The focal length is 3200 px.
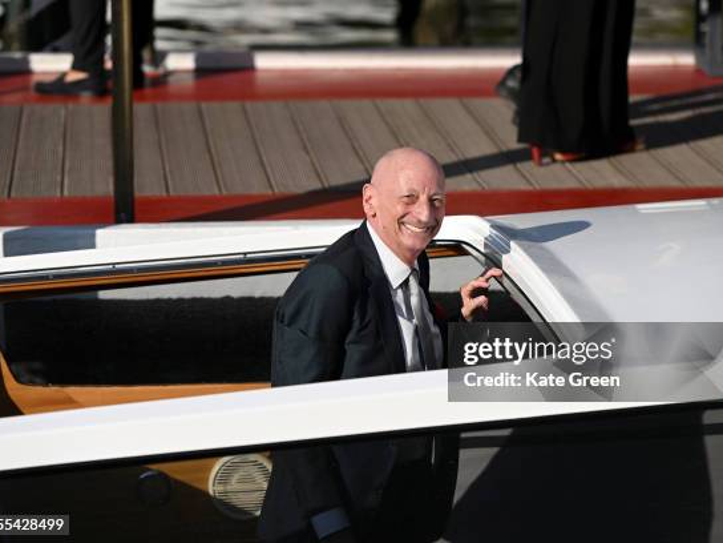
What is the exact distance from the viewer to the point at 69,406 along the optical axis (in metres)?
8.72

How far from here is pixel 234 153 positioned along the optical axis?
53.2 ft

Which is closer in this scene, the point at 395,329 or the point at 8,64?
the point at 395,329

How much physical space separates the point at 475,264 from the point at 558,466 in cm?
222

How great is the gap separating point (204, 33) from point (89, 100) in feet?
63.3

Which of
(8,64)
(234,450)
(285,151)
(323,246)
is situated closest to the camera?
(234,450)

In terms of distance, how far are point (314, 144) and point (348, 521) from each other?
10.5 m

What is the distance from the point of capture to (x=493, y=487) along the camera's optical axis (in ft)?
19.7

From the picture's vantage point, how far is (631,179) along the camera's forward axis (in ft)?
50.8

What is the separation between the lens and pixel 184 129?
17082 mm

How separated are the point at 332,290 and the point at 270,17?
109 feet

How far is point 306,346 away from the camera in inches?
270

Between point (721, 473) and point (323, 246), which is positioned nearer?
point (721, 473)

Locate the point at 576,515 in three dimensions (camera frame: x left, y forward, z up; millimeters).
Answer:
(-406, 6061, -461)

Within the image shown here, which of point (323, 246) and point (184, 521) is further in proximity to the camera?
point (323, 246)

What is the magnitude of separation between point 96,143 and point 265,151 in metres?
0.91

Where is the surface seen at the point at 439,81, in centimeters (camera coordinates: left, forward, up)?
(-47, 1953, 115)

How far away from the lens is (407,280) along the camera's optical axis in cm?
727

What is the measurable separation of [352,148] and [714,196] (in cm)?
240

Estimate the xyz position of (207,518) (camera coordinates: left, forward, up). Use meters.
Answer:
(0.29, 6.06, -0.47)

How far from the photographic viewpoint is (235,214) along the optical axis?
46.7 ft

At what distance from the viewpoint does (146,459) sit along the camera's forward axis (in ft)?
18.9

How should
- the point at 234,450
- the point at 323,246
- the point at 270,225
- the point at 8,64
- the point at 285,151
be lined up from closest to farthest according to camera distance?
1. the point at 234,450
2. the point at 323,246
3. the point at 270,225
4. the point at 285,151
5. the point at 8,64
